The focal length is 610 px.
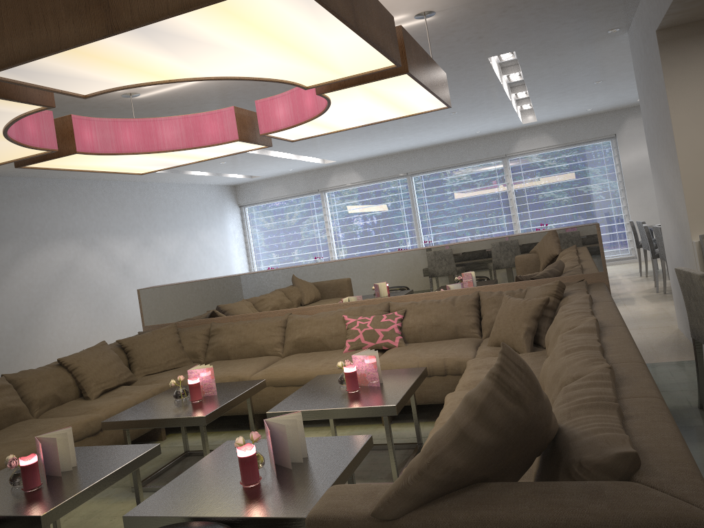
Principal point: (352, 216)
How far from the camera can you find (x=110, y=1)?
1786 millimetres

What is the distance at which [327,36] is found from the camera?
2146 millimetres

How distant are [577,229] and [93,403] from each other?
10.9ft

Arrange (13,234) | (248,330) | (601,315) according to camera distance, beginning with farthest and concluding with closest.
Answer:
(13,234), (248,330), (601,315)

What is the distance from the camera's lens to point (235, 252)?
467 inches

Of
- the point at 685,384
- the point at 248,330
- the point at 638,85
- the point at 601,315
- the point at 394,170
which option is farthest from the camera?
the point at 394,170

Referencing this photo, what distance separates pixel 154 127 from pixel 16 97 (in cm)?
156

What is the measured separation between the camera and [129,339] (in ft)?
15.1

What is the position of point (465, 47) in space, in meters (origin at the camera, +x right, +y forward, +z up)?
(0.89, 4.76, 1.32)

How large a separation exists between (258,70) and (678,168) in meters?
2.89

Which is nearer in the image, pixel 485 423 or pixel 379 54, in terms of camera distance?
pixel 485 423

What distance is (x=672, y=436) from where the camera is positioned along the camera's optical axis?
141 centimetres

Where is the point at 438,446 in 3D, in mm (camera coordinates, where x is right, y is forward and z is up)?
(181, 1277, -484)

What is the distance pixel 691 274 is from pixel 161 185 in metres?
8.56

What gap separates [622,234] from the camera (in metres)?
10.1

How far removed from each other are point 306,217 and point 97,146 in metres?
8.38

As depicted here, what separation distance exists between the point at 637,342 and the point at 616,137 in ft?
19.8

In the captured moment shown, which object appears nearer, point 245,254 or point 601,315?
point 601,315

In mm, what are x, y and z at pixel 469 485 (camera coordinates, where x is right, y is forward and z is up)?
(255, 1316, -582)

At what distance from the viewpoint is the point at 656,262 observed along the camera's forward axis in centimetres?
682

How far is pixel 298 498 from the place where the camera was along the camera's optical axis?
190cm

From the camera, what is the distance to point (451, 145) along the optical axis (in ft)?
35.5

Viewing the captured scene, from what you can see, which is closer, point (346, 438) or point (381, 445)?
point (346, 438)
